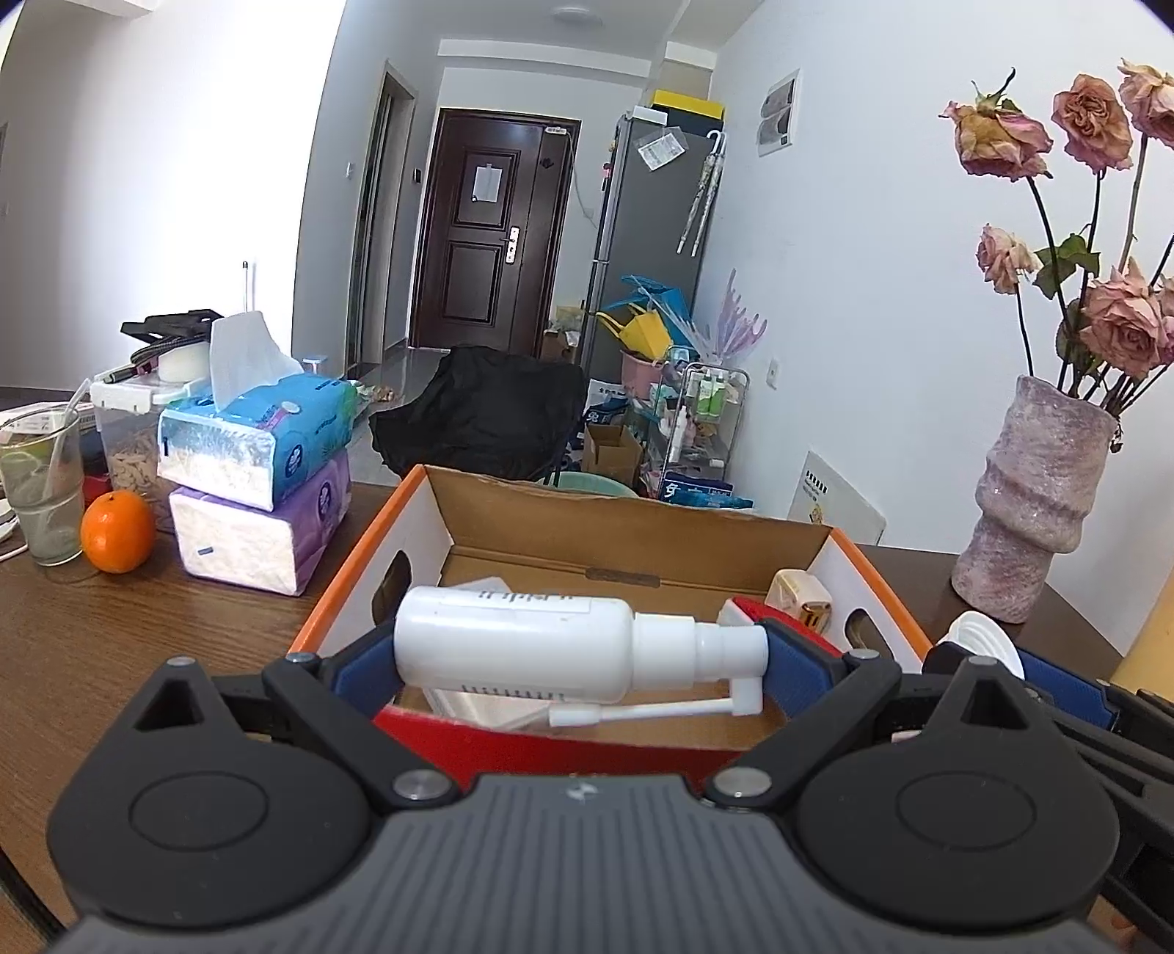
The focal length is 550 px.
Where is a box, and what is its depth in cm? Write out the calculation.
Position in the image: (613, 452)
Edge pixels: (585, 442), (639, 461)
Apparent size = sqrt((639 - 585)^2 + (461 - 442)^2) = 57 px
Physical size ≈ 22.6 cm
Depth = focal length * physical size / apparent size = 550 * 22.6 / 57 = 218.1 cm
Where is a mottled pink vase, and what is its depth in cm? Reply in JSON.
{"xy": [1045, 465], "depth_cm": 37.0}
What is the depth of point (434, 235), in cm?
398.3
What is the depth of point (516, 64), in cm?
337.5
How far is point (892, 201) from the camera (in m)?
1.044
